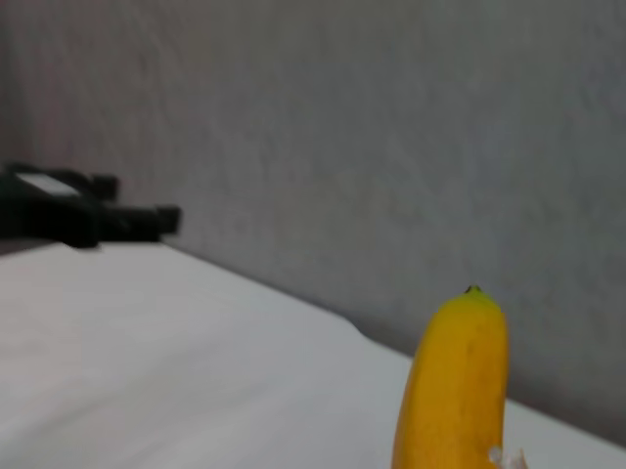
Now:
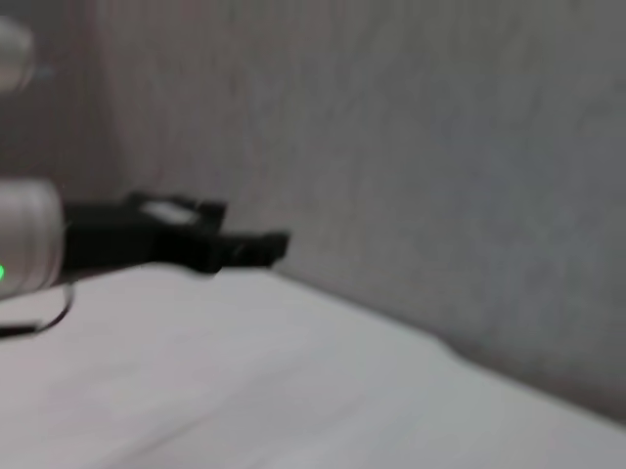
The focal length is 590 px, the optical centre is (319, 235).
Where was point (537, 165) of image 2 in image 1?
[438, 133]
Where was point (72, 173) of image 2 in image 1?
out of view
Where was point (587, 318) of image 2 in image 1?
[482, 280]
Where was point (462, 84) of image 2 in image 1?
[369, 51]
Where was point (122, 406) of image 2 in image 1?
[19, 374]
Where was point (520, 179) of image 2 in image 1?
[423, 147]
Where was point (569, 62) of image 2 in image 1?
[468, 31]
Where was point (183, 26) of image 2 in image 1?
out of view
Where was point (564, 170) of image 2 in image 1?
[463, 138]
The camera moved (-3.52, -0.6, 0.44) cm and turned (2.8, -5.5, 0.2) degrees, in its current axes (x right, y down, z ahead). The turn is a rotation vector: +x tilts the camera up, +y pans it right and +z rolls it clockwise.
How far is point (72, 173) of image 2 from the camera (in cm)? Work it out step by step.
Match in image 1: out of view, so can't triangulate
Depth by eye ≈ 107.2 cm
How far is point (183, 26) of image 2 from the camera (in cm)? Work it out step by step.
Match in image 1: out of view, so can't triangulate
Depth by eye ≈ 85.6 cm
